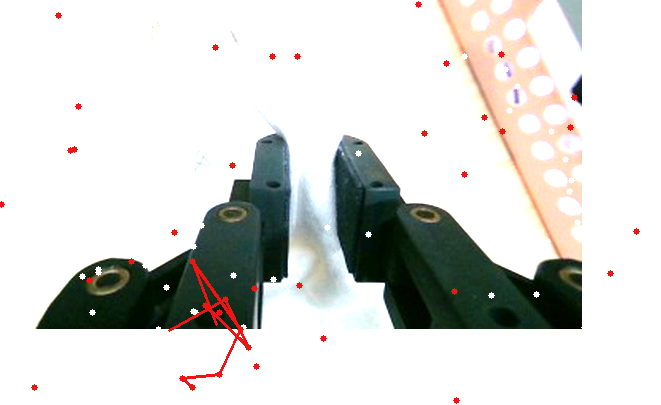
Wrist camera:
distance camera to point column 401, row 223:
0.074m
